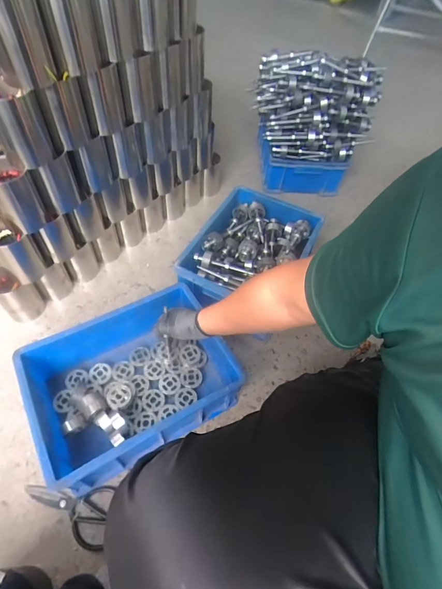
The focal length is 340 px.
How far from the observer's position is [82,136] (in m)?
0.74

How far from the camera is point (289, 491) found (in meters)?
0.27

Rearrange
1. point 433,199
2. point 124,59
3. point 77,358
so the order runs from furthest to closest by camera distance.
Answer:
point 77,358, point 124,59, point 433,199

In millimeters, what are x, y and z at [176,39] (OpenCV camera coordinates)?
(-99, -573, 760)

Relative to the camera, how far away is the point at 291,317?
0.50 m

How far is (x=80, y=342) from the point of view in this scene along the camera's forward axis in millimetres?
783

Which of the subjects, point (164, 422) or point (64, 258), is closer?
point (164, 422)

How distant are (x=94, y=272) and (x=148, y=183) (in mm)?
304

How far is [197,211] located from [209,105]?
0.34m

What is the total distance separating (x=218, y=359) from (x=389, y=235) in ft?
2.02

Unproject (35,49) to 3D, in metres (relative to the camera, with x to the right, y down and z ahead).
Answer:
(-0.306, -0.404, 0.560)

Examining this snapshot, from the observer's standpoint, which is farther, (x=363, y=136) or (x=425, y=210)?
(x=363, y=136)

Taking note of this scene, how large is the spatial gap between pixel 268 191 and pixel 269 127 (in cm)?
22.1

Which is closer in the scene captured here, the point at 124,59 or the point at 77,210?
the point at 124,59

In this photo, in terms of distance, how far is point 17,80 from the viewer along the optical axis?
1.921 feet

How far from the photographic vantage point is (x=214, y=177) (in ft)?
3.92

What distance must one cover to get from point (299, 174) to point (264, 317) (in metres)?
0.84

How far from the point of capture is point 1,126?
61.2 centimetres

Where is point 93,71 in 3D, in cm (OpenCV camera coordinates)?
(-24.4, -42.7, 64.9)

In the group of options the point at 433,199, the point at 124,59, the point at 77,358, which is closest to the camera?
the point at 433,199

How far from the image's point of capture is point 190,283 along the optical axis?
85.6cm

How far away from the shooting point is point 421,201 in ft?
0.73

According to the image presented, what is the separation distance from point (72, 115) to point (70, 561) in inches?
33.51
